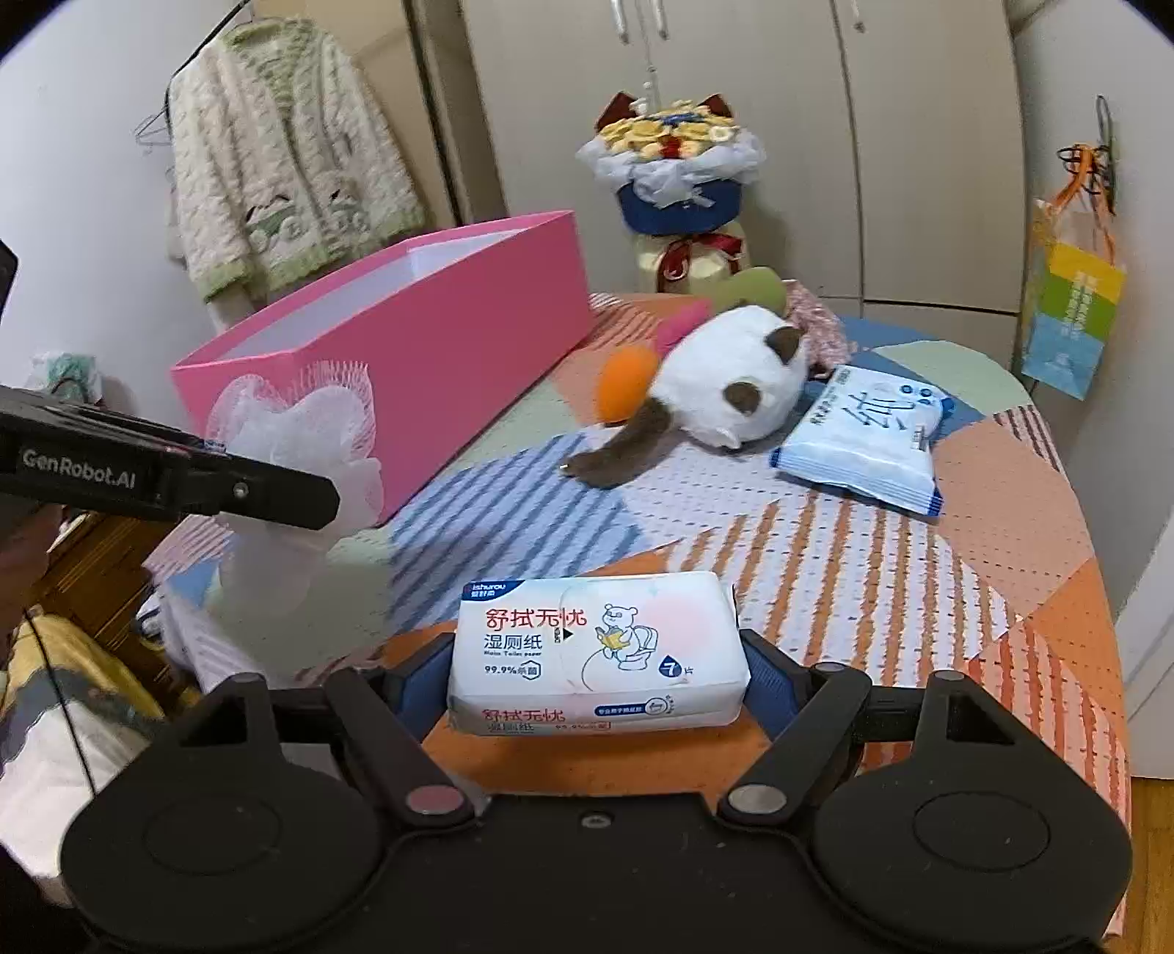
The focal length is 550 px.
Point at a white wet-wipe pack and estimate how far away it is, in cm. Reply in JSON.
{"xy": [597, 649], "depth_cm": 12.7}
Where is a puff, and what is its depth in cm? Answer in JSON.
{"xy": [309, 432], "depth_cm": 16.4}
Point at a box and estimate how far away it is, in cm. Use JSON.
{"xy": [441, 351], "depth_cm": 30.2}
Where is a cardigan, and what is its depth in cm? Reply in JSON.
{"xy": [287, 161], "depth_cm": 80.9}
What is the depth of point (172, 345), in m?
1.178
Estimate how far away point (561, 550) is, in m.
0.249
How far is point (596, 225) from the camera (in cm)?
97.8
